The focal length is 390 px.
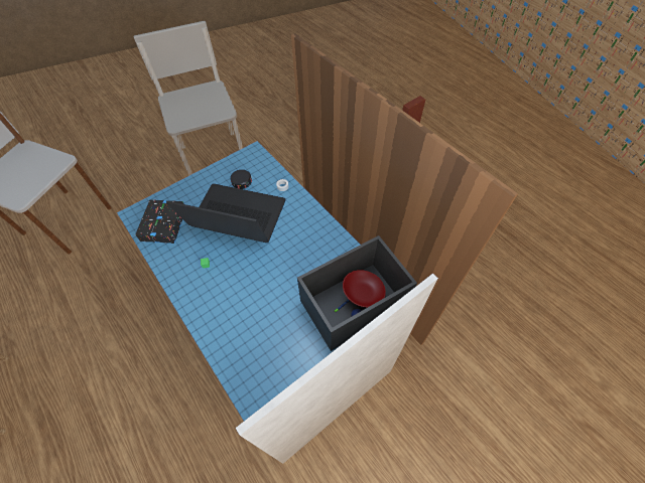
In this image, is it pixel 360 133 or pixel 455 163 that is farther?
pixel 360 133

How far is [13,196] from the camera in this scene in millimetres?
2086

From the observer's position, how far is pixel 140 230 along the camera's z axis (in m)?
1.42

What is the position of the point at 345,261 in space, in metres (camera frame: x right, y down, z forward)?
(0.073, 0.063, 1.236)

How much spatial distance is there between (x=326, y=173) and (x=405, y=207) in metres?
0.55

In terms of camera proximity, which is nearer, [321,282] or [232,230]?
[321,282]

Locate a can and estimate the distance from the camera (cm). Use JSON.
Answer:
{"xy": [241, 179], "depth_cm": 156.9}

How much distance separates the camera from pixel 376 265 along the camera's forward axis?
4.440 feet

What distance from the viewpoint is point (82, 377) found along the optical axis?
2006mm

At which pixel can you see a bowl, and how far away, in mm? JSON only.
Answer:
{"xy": [364, 288], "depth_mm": 1279}

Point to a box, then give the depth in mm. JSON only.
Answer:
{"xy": [159, 222], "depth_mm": 1440}

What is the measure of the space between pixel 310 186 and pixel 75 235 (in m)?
1.60

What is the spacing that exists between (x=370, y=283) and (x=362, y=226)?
63.2 cm

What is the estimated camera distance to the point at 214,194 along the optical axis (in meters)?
1.56

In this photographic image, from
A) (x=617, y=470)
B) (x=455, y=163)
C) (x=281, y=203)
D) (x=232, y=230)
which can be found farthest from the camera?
(x=617, y=470)

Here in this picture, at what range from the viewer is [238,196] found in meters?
1.55

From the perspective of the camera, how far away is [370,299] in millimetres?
1254

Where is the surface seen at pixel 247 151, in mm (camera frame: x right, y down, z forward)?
(-332, -399, 1707)

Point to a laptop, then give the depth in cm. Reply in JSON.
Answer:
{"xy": [237, 205], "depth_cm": 152.4}

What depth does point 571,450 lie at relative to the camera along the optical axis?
1.80m

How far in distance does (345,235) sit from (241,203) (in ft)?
1.42
